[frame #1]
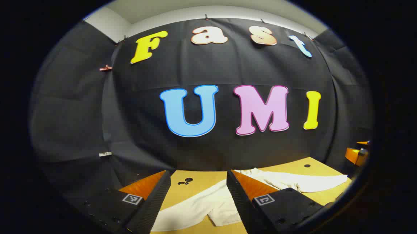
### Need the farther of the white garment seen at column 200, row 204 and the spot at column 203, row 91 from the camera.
the spot at column 203, row 91

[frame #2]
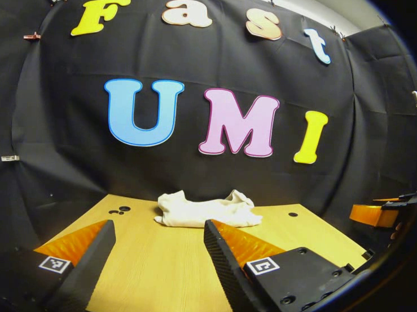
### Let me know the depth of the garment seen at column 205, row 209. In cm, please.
79.0 centimeters

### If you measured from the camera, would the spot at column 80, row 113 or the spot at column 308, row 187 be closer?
the spot at column 80, row 113

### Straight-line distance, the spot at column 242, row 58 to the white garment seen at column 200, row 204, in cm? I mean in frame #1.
86.9 centimeters

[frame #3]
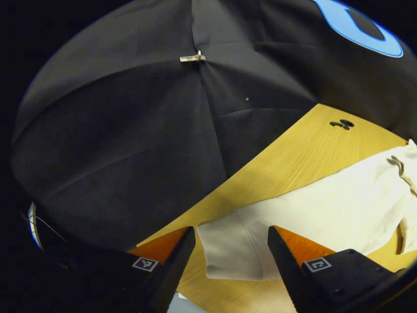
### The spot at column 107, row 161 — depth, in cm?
40.5 centimeters

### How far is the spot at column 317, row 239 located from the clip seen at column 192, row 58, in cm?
60.6 centimeters

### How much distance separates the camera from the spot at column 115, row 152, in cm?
40.7 centimeters

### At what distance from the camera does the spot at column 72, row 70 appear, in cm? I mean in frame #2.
55.5 centimeters

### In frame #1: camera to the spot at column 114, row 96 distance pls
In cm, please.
61.2 centimeters

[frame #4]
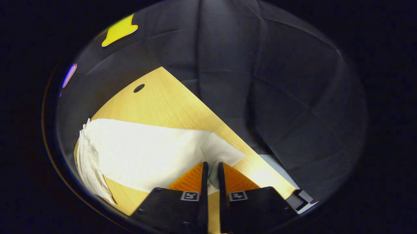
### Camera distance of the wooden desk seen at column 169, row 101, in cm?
25.8 centimeters

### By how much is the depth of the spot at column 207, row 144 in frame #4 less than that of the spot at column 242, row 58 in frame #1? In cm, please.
38.8 centimeters

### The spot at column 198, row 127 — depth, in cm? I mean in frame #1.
64.5 centimeters

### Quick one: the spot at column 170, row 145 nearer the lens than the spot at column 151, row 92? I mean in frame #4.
yes

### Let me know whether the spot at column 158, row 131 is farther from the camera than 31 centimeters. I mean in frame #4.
no

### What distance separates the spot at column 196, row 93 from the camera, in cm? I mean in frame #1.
61.2 centimeters

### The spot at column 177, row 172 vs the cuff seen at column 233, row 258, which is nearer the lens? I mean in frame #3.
the cuff seen at column 233, row 258

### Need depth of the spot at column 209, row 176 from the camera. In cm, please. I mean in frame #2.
81.9 centimeters

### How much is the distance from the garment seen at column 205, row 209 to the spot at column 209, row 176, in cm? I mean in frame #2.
16.7 centimeters

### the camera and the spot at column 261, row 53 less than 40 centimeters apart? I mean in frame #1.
no

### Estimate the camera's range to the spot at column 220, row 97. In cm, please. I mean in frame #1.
60.7 centimeters

